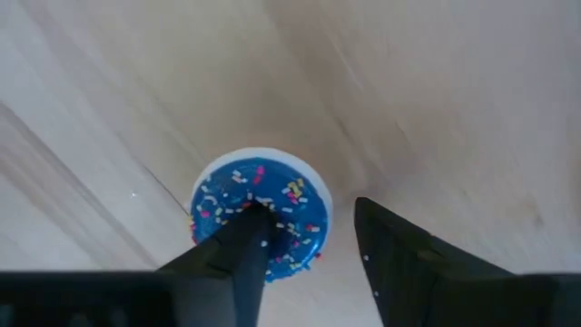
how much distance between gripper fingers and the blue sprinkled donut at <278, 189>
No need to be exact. 32 millimetres
